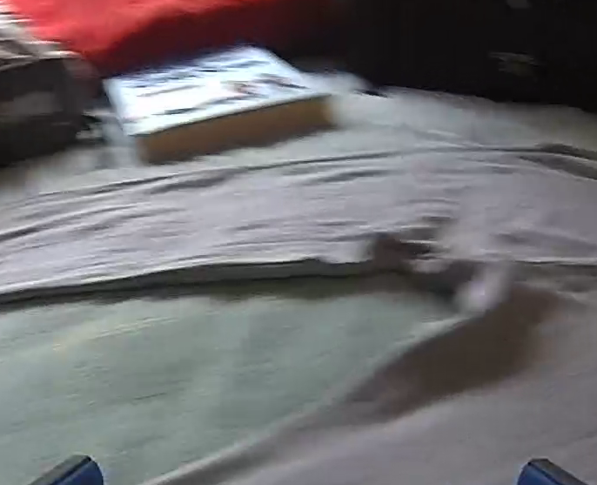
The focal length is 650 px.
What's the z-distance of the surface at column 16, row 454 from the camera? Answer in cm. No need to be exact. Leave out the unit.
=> 24
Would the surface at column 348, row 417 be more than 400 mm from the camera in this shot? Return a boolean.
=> false
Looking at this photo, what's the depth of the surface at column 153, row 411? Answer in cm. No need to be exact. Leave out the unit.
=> 26
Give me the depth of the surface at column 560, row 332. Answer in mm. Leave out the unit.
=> 293
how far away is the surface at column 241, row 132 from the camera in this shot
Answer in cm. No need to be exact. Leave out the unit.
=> 57
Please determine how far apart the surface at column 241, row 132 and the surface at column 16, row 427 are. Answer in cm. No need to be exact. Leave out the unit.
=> 37
